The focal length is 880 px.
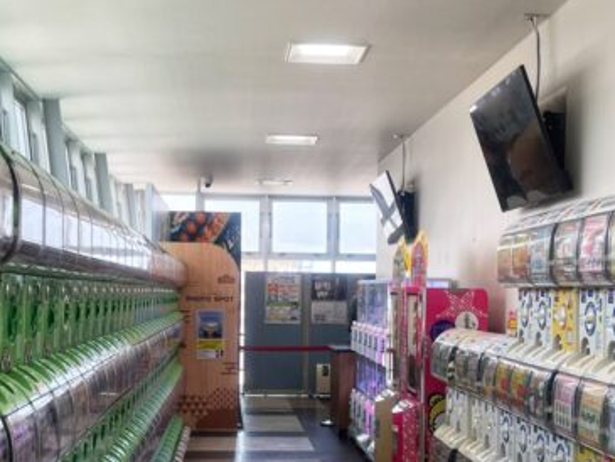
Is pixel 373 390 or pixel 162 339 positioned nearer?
pixel 162 339

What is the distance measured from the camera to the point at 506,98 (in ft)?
16.7

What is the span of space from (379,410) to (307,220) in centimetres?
915

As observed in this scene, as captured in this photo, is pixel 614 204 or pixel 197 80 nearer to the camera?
pixel 614 204

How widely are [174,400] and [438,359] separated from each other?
4.17 m

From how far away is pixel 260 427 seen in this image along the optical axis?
11.3 meters

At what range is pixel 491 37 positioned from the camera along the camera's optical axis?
574cm

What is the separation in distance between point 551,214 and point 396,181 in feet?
19.7

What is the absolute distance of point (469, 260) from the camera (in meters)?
7.10

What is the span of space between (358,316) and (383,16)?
629cm

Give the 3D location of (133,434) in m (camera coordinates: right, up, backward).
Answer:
(-1.04, -1.21, -5.16)

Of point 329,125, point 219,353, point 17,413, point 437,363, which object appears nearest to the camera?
point 17,413

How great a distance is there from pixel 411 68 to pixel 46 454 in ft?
15.5

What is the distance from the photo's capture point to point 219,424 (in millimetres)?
10809

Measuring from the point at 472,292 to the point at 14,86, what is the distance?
3.91 metres

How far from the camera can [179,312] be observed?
10.3 m

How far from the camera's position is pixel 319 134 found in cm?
937

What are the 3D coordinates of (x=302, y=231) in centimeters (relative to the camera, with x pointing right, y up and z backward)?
(-10, -3, -1587)

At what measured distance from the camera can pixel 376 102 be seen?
775 centimetres

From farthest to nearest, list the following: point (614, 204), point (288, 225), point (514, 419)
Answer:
1. point (288, 225)
2. point (514, 419)
3. point (614, 204)

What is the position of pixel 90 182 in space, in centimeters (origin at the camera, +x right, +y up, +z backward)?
(-249, 54, -1009)

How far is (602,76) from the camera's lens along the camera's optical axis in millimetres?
4501
